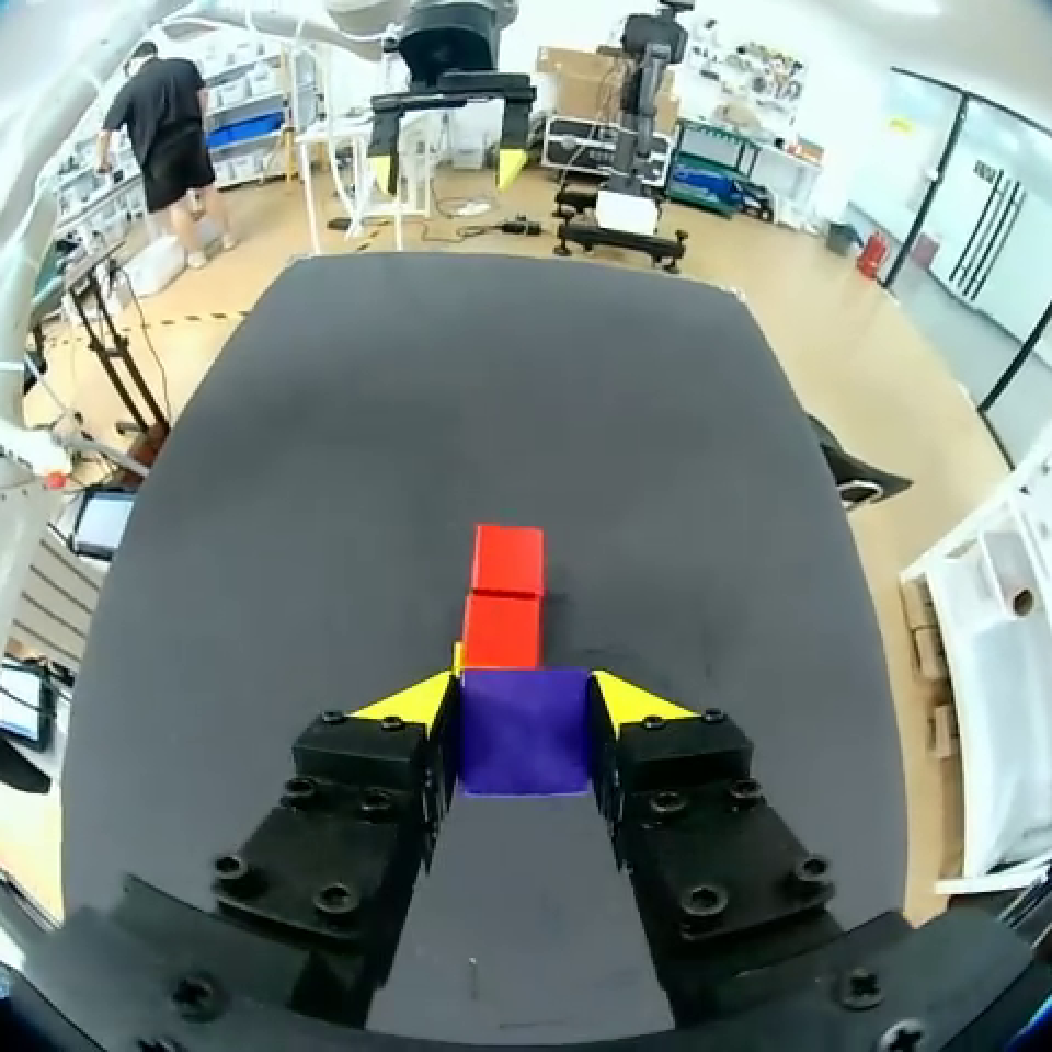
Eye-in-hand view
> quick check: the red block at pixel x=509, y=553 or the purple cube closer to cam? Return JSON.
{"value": "purple cube"}
